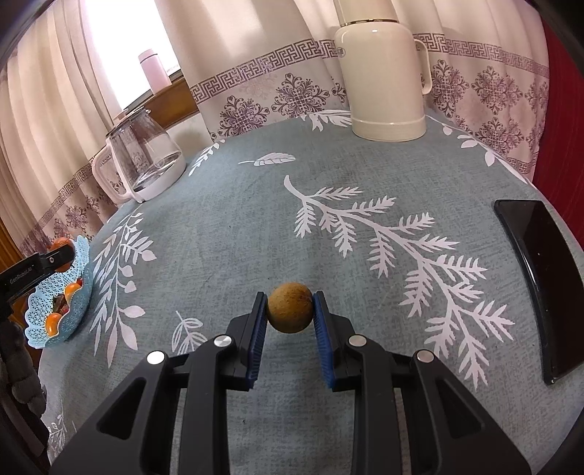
Operator: quick check: the cream thermos jug at (383, 73) or the spot at pixel (224, 93) closer to cam?
(A) the cream thermos jug at (383, 73)
(B) the spot at pixel (224, 93)
Robot: (A)
Operator: If you stretched a string from the spot at pixel (218, 179) straight to the spot at pixel (381, 120), how long would it be?
(A) 10.3 inches
(B) 5.3 inches
(C) 20.0 inches
Robot: (A)
Operator: Okay, the small round brown fruit at (290, 308) versus the spot at pixel (218, 179): which one's closer to the camera?
(A) the spot at pixel (218, 179)
(B) the small round brown fruit at (290, 308)
Robot: (B)
Operator: Tell me how far into the scene the spot at pixel (251, 376) sits, measured from the camera.
(A) 1.5 inches
(B) 2.7 inches
Robot: (B)
Operator: How far is the spot at pixel (381, 120) from where the picture was taken?
(A) 2.6 inches
(B) 10.5 inches
(C) 5.3 inches
Robot: (B)
